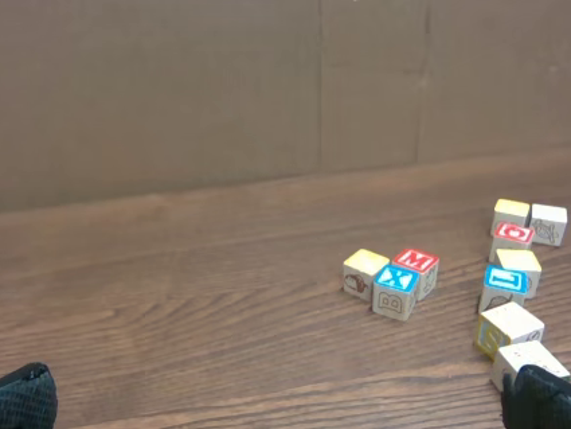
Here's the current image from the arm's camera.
Operator: Left or right of the claw is the white block @ (535, 353)?
Robot: Right, judging by the image.
Operator: 19 centimetres forward along the gripper axis — would that still leave it short of the white block @ (535, 353)? (yes/no)
Robot: No.
